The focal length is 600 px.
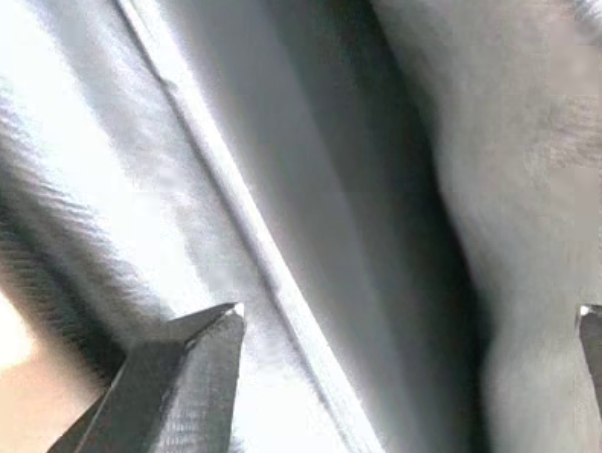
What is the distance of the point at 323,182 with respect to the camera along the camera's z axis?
171 millimetres

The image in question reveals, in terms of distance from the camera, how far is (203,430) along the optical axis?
0.268 feet

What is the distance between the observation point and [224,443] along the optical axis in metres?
0.09

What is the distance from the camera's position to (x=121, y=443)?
0.221 feet

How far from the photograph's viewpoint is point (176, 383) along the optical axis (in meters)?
0.07

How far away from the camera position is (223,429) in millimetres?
91
